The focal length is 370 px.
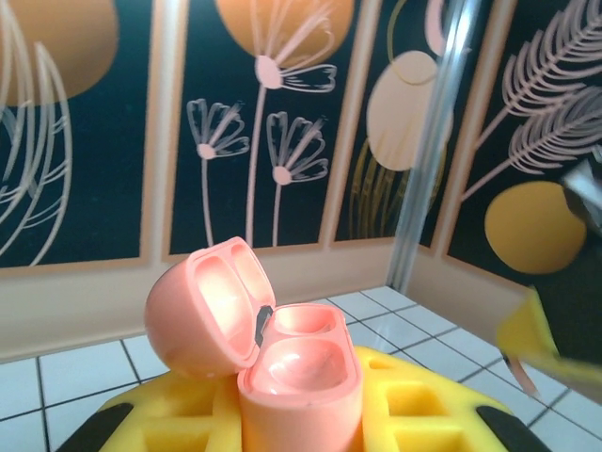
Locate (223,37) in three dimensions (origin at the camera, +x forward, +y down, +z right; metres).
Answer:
(0.528, -0.272, -0.108)

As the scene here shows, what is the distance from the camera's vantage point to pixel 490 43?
0.758m

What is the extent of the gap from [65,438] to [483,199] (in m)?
0.800

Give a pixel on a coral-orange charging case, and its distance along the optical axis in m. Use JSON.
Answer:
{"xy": [299, 372], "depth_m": 0.069}

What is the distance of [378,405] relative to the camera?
6.3 centimetres

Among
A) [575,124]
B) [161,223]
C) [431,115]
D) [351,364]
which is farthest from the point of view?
[431,115]

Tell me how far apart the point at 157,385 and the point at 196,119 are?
0.522 metres

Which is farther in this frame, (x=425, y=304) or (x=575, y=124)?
(x=425, y=304)

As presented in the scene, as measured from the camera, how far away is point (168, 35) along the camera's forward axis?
1.592 ft

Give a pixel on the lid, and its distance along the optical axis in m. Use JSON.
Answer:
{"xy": [202, 305], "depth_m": 0.059}

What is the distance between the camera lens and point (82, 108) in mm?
454

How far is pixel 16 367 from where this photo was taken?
45.1 centimetres

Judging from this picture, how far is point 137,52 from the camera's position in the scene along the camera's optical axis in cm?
47.0

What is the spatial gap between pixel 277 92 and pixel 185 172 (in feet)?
0.655

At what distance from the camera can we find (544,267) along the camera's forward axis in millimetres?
701

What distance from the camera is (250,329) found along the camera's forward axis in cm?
7.5

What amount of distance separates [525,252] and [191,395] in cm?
80.5

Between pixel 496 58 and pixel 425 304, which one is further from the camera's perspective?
pixel 425 304

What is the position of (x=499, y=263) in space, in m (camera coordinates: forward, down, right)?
(0.765, 0.072, 0.413)
